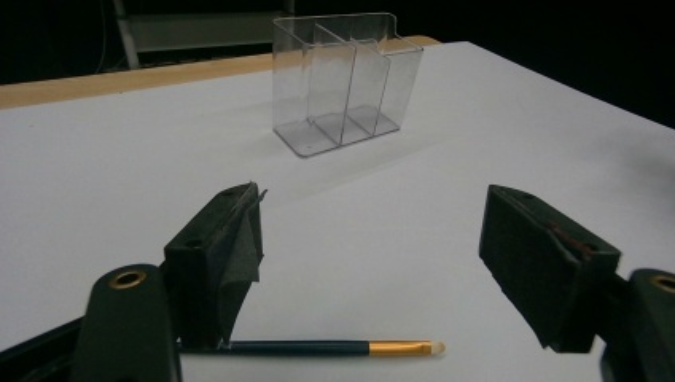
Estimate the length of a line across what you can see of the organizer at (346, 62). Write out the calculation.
Actual size ≈ 13.1 cm
Edge pixels: (273, 88), (412, 81)
Size in pixels = √((412 − 273)² + (88 − 81)²) = 139 px
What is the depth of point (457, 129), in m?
0.39
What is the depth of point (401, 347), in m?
0.19
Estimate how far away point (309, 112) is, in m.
0.28
